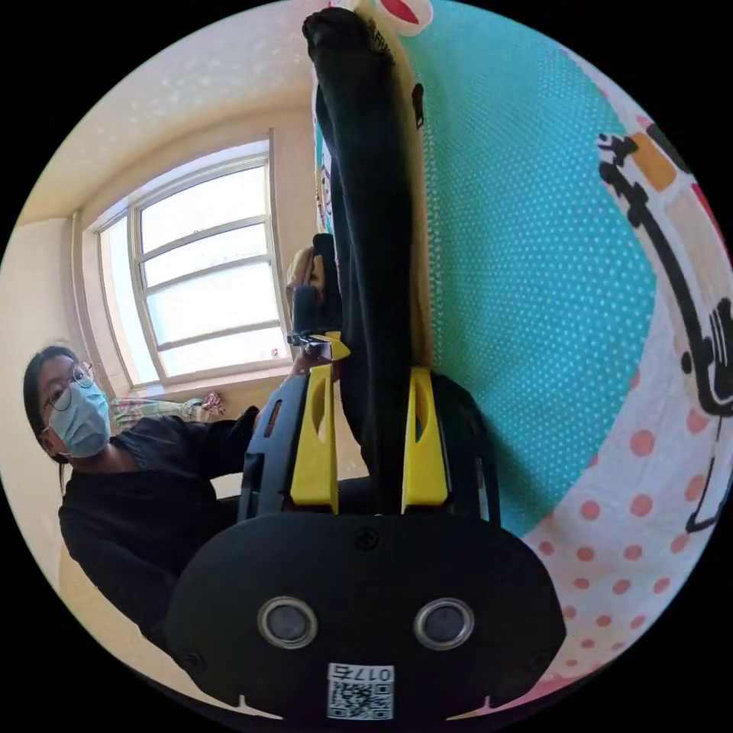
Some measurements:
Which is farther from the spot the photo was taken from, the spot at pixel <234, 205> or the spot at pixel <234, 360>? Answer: The spot at pixel <234, 360> sits farther back.
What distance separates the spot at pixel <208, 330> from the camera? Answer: 137 cm.
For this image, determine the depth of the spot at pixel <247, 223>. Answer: Close to 112 cm.
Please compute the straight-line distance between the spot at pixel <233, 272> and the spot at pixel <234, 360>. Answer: Estimated: 68 cm.
